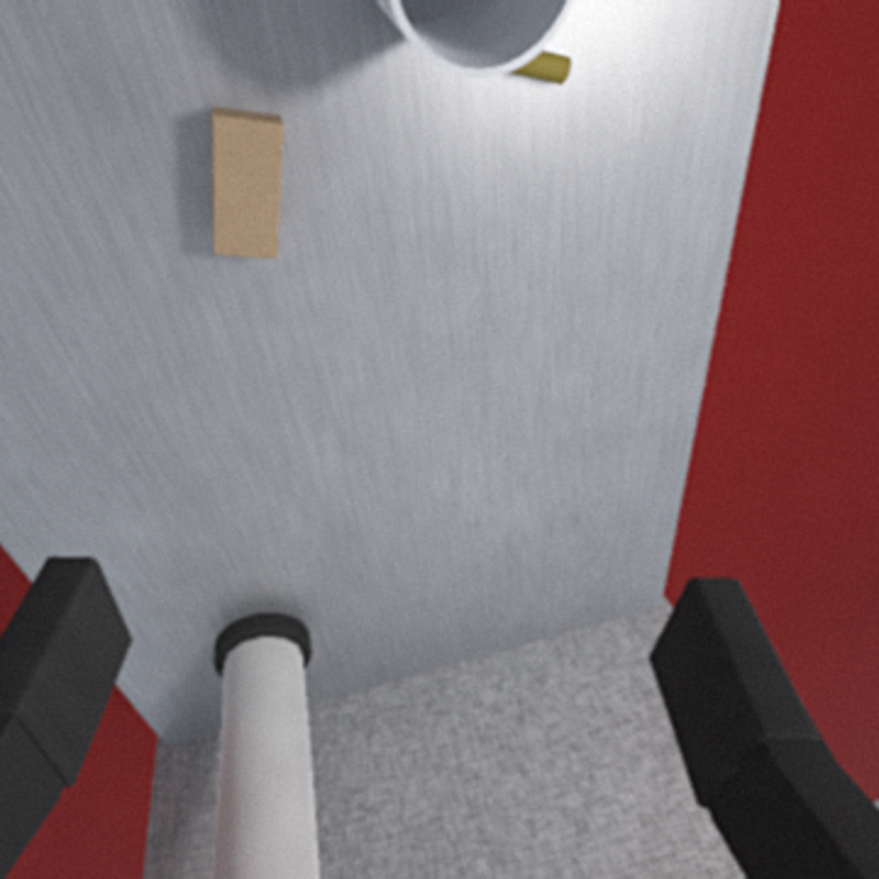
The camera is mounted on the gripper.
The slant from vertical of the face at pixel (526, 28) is 7 degrees.
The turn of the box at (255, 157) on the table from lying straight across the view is 78 degrees.
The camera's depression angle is 50 degrees.
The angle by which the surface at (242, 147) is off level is 0 degrees.
